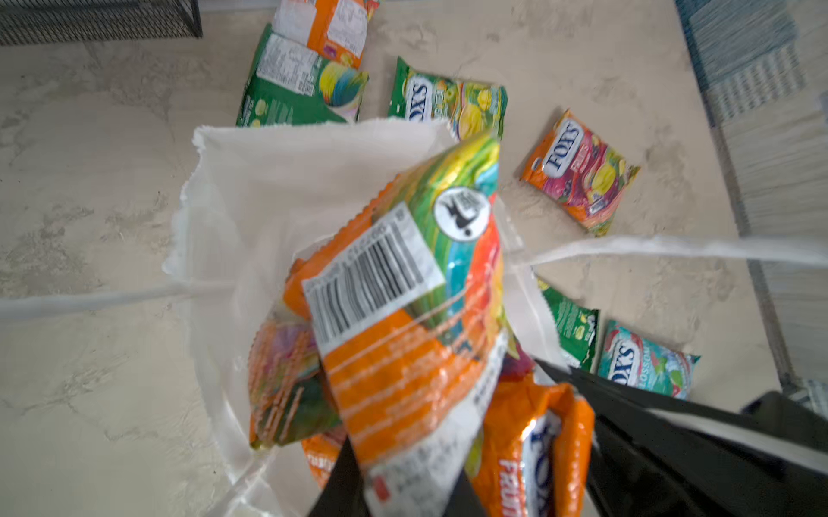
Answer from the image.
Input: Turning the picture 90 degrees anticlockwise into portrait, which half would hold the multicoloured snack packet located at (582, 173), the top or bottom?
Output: top
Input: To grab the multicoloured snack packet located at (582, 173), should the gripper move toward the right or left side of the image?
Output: right
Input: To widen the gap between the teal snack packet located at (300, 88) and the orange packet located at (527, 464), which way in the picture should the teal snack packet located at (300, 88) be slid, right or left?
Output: left
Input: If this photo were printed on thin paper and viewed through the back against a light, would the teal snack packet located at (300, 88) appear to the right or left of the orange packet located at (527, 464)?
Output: right
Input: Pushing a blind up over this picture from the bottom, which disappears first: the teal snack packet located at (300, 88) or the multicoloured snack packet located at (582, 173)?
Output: the multicoloured snack packet
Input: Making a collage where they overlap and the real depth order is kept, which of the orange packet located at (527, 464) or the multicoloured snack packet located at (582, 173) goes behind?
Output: the multicoloured snack packet
